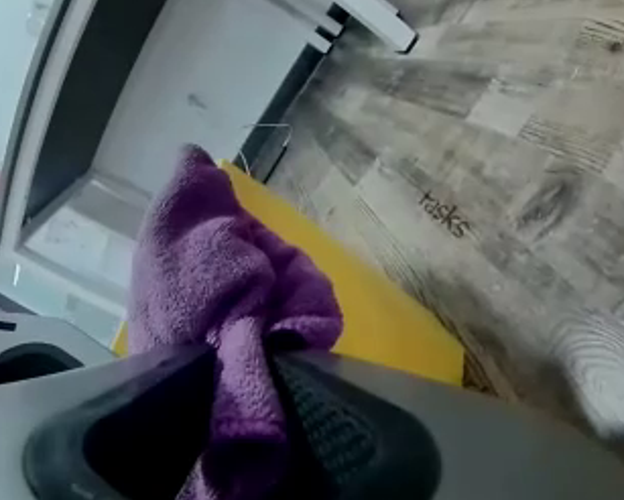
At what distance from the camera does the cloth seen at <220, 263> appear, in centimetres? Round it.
About 11 cm.
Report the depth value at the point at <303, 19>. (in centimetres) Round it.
About 111 cm.
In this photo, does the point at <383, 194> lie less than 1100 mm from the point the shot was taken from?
Yes.
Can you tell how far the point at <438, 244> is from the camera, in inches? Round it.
About 16 in.
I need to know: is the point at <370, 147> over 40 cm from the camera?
Yes.
